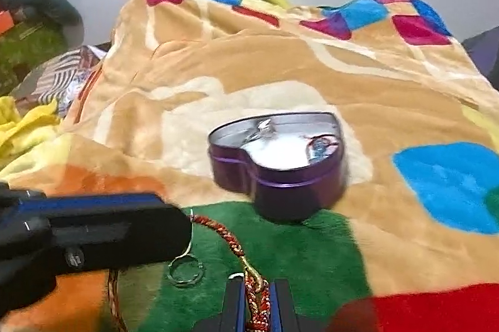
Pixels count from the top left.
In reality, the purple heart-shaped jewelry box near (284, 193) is 9.5 centimeters wide.
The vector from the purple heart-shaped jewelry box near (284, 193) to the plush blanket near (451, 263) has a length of 10.6 centimeters.
